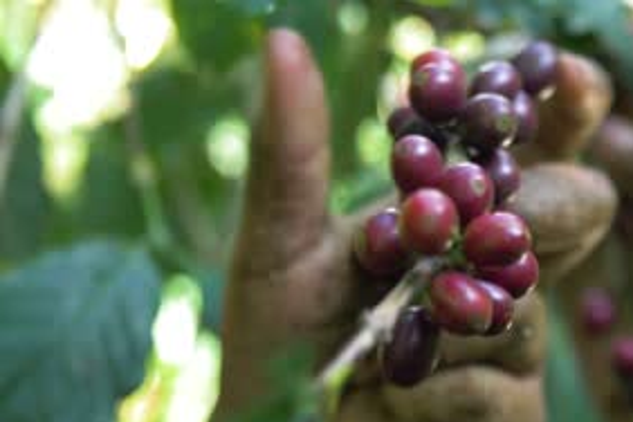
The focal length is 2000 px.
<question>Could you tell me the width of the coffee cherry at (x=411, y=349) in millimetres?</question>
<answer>10</answer>
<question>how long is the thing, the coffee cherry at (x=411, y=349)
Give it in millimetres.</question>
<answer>16</answer>
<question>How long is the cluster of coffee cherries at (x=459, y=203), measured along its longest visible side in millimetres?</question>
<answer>65</answer>
